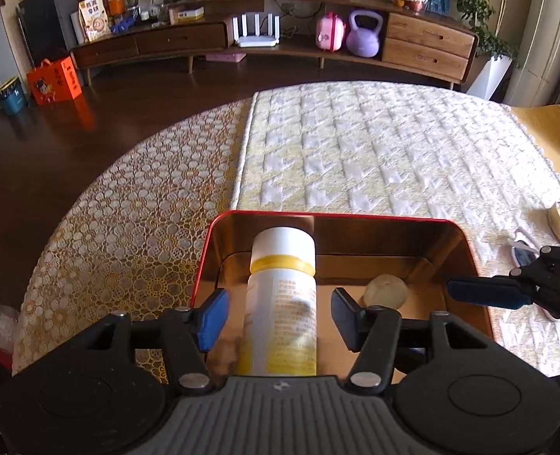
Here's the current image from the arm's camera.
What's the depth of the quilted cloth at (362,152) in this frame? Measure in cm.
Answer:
It's 32.7 cm away.
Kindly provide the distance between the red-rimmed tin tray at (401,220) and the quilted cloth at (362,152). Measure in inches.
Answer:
Close to 6.4 in.
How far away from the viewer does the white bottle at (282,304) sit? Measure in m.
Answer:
It's 0.149 m away.
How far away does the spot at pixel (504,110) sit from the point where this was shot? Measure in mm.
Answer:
The camera is 440 mm from the spot at pixel (504,110).
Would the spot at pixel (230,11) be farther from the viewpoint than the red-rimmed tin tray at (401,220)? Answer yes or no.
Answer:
yes
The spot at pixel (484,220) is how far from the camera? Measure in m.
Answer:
Depth: 0.266 m.
